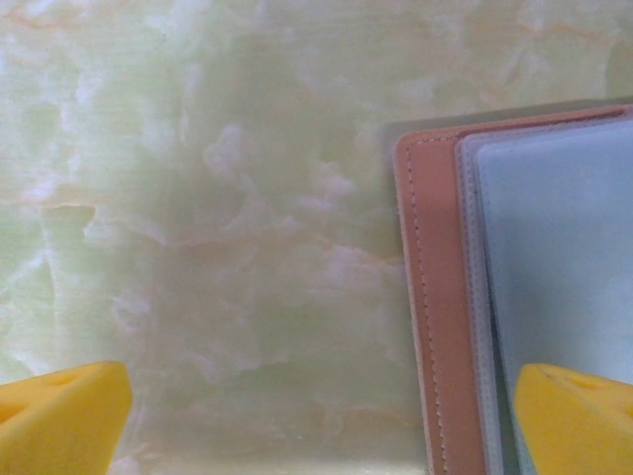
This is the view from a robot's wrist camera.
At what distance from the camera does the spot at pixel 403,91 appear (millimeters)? about 106 mm
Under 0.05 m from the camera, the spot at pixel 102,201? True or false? false
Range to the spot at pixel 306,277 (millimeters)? about 108 mm
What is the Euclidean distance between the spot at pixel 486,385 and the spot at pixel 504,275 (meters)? about 0.033 m
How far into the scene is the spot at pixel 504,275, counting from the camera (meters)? about 0.093 m
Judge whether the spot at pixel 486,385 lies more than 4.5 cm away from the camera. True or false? true
